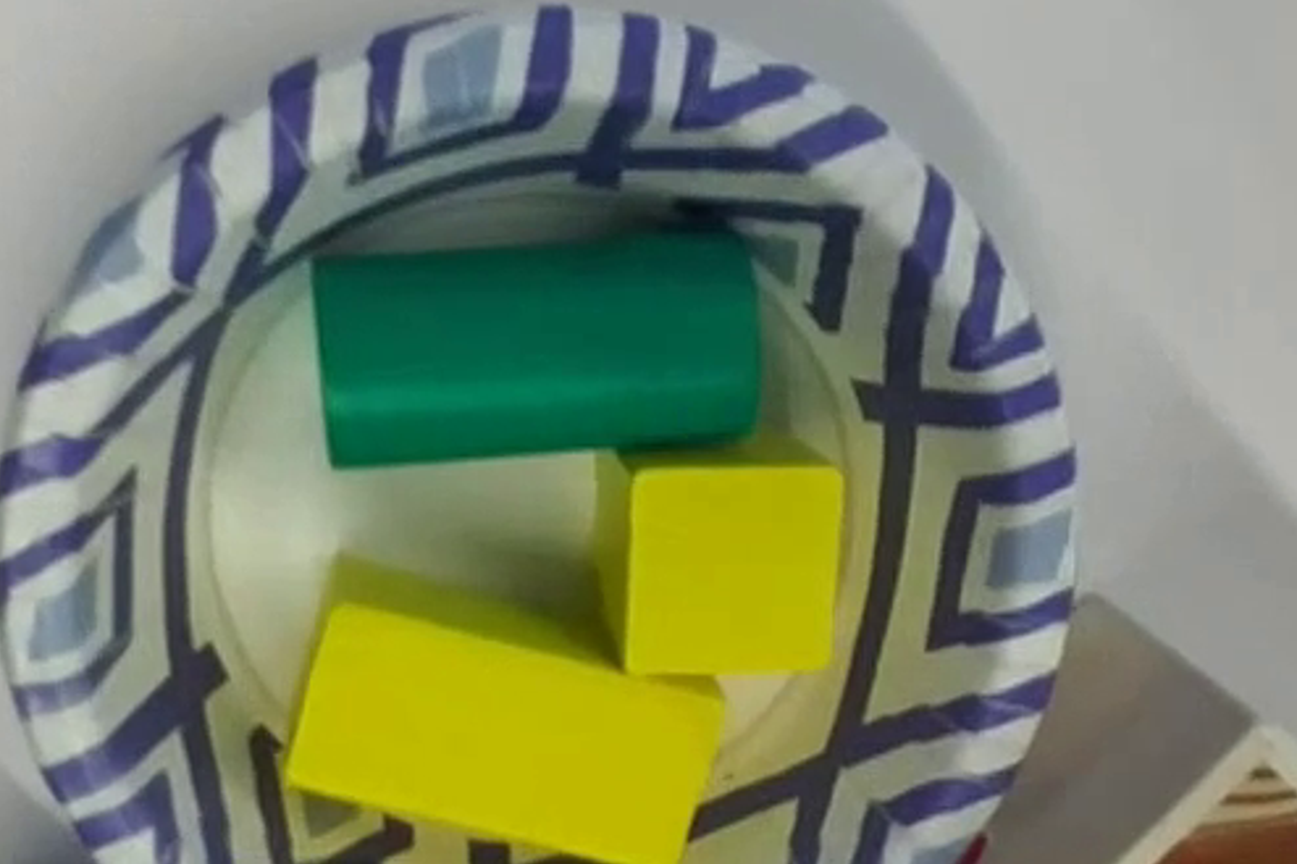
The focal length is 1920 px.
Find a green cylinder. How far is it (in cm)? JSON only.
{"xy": [539, 350], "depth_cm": 26.2}
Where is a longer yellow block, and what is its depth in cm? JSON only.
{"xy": [508, 731], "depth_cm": 28.4}
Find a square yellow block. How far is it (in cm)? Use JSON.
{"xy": [731, 565], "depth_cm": 27.6}
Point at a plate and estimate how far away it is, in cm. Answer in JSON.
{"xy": [77, 581], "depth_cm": 24.8}
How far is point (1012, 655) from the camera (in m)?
0.278
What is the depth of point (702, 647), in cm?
28.1
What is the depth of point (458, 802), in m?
0.287
